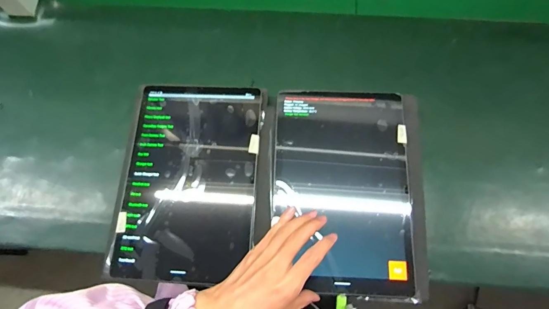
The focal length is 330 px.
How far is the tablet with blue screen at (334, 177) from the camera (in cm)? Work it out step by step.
Endpoints: (336, 92), (336, 296)
True size ≈ 25.4 cm
Size in the image = 296 − 92 = 204 px
Depth = focal length × true size ÷ size in the image = 330 × 25.4 ÷ 204 = 41.1 cm
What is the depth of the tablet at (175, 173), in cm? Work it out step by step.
Endpoints: (197, 86), (173, 282)
True size ≈ 25.3 cm
Size in the image = √((197 − 173)² + (282 − 86)²) = 197 px
Depth = focal length × true size ÷ size in the image = 330 × 25.3 ÷ 197 = 42.4 cm
